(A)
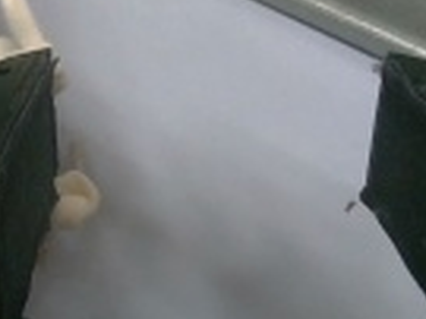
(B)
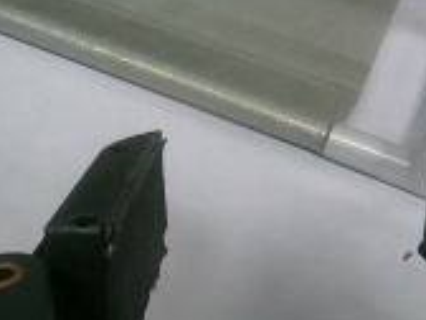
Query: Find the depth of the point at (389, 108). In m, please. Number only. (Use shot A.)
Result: 0.10
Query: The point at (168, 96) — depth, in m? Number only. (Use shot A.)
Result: 0.19
